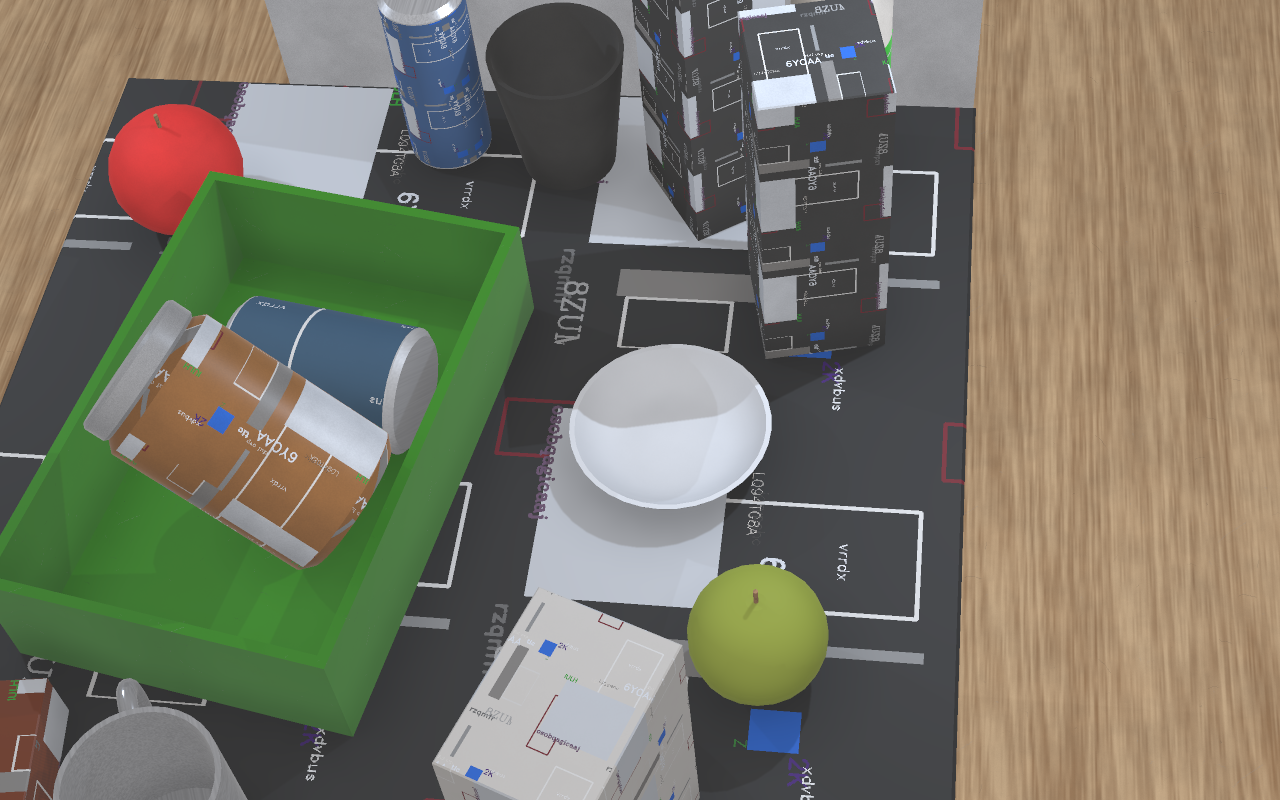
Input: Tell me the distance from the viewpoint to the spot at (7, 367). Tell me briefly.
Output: Roughly 218.1 cm from the viewpoint.
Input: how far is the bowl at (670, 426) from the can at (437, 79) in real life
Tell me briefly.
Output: Just about 26.7 cm.
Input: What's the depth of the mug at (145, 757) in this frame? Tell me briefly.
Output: Approximately 96.6 cm.
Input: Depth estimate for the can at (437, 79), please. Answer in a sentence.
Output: It's 118.6 cm away.
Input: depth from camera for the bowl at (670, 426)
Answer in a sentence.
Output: It's about 111.5 cm away.
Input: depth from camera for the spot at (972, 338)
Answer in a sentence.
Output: The depth is 210.4 cm.
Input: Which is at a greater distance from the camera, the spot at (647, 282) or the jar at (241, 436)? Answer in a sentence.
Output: That's the spot at (647, 282).
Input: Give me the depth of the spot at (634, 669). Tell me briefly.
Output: About 84.6 cm.
